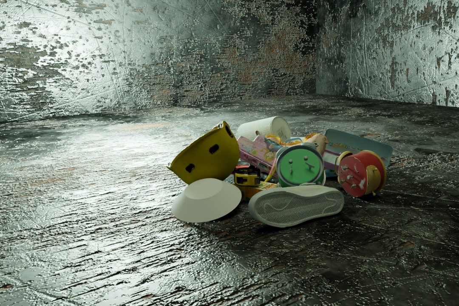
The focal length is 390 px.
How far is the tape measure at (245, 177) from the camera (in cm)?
102.2
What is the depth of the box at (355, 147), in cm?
118.9
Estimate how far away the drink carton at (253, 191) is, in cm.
103.0
